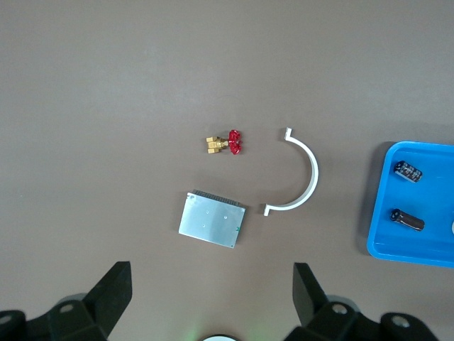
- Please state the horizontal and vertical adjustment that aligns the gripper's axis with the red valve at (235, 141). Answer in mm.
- 23 millimeters right; 92 millimeters up
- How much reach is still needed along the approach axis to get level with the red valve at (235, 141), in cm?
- approx. 41.3 centimeters
